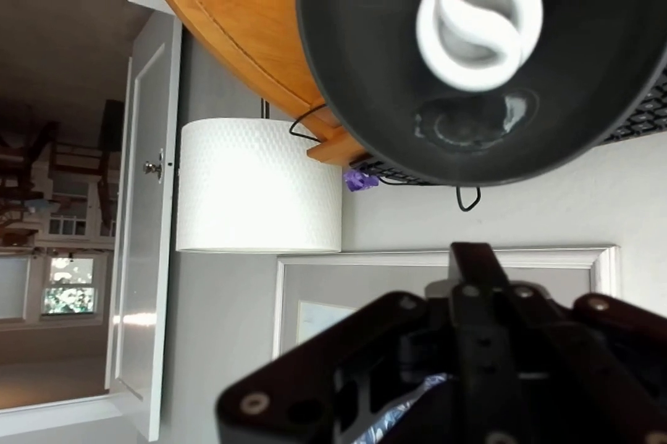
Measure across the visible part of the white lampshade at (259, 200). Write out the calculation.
Actual size: about 23.7 cm
Opposite edges: (258, 252), (262, 118)
Size in the image = sqrt((262 - 258)^2 + (252 - 118)^2) = 134 px
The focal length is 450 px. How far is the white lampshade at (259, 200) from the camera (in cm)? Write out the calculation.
Distance from the camera = focal length * actual size / size in the image = 450 * 23.7 / 134 = 79.6 cm
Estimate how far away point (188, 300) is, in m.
1.857
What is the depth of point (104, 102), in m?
3.965
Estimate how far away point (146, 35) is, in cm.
265.5
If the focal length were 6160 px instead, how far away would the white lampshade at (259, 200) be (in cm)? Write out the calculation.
Distance from the camera = focal length * actual size / size in the image = 6160 * 23.7 / 134 = 1089.5 cm
